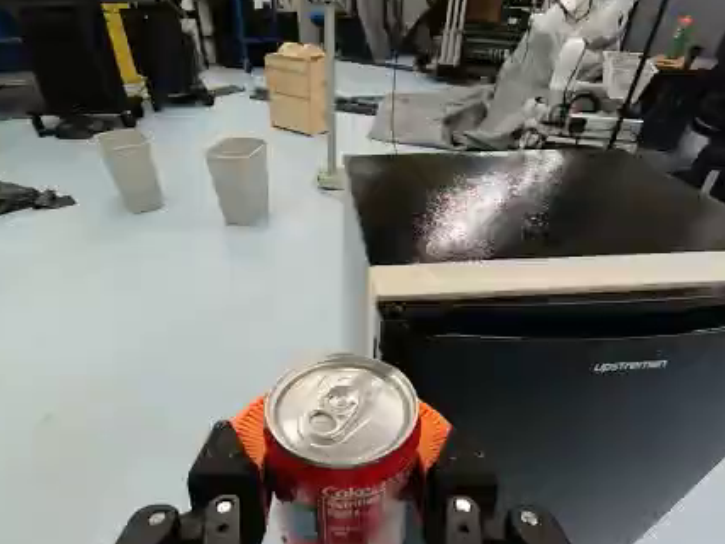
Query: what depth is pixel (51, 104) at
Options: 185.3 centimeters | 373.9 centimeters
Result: 373.9 centimeters
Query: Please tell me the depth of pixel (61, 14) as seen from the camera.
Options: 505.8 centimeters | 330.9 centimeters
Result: 330.9 centimeters
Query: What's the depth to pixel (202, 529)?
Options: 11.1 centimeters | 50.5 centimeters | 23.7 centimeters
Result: 11.1 centimeters
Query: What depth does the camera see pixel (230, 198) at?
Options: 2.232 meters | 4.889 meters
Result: 2.232 meters
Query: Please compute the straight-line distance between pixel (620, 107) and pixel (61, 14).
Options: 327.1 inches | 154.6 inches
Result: 154.6 inches
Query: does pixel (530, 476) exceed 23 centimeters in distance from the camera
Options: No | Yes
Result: Yes
